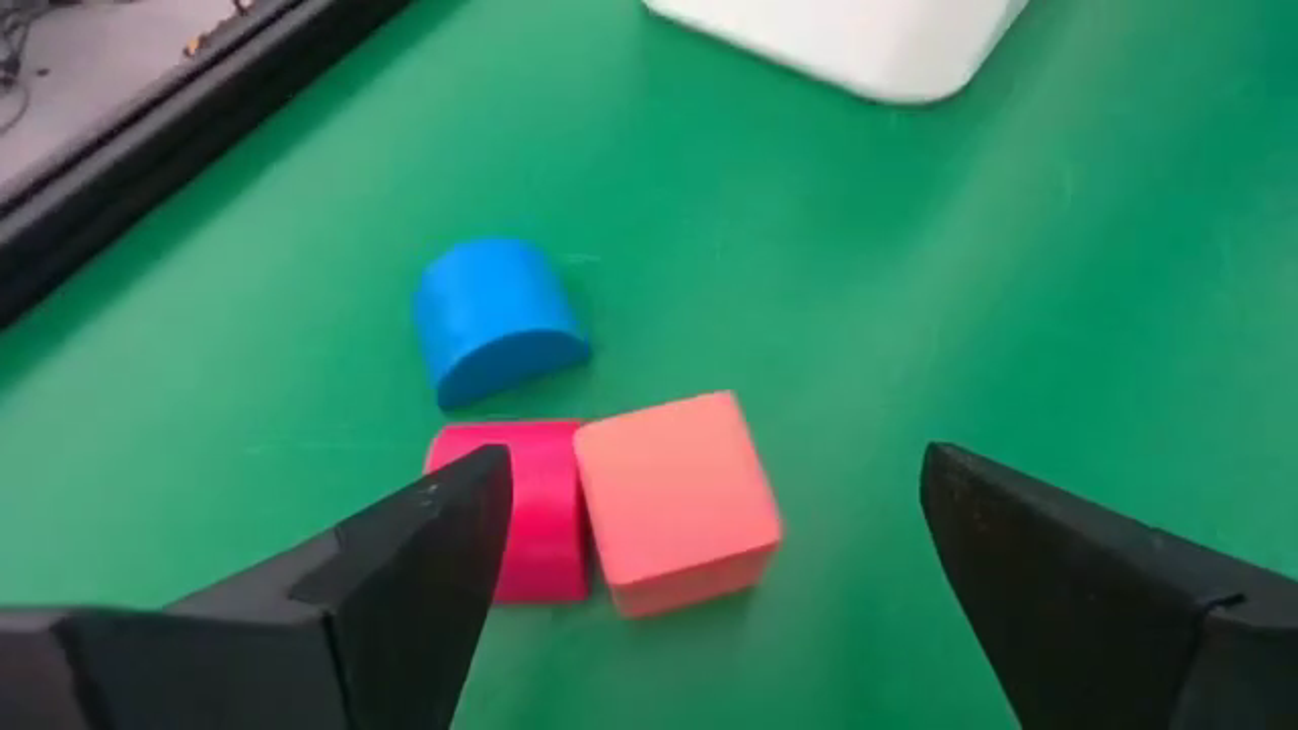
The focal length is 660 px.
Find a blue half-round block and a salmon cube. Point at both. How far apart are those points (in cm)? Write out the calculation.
Blue half-round block: at (497, 321), depth ≈ 14.2 cm
Salmon cube: at (674, 497), depth ≈ 10.7 cm
Offset across the image ≈ 4.8 cm
Depth offset = 14.2 − 10.7 = 3.5 cm
Total distance = √(offset across the image² + depth offset²) = √(4.8² + 3.5²) = 5.9 cm
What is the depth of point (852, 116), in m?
0.200
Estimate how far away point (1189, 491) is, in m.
0.137
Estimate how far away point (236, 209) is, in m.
0.190
